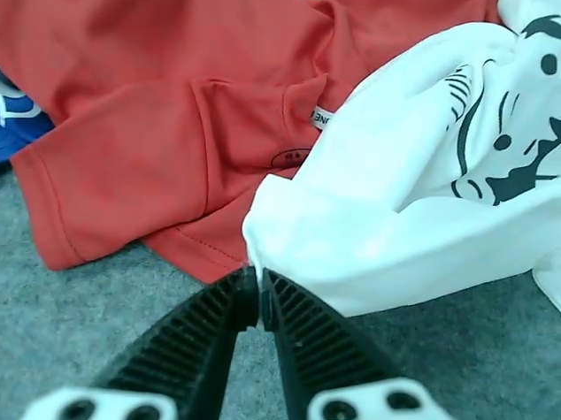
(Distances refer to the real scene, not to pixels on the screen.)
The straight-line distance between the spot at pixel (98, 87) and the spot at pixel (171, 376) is 0.173 m.
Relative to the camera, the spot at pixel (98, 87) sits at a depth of 0.207 m.
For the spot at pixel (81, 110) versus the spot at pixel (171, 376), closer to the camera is the spot at pixel (171, 376).
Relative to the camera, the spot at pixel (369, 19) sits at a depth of 0.253 m.
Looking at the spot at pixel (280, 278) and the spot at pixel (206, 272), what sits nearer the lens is the spot at pixel (280, 278).
